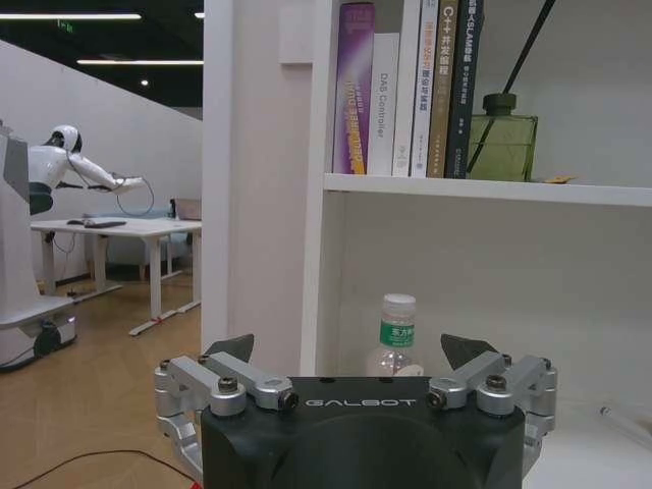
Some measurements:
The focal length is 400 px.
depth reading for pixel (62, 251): 3.70 m.
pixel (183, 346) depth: 2.65 m.
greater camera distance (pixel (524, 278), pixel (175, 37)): Pixel (175, 37).
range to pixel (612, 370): 0.65 m.
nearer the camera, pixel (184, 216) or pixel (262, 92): Pixel (262, 92).
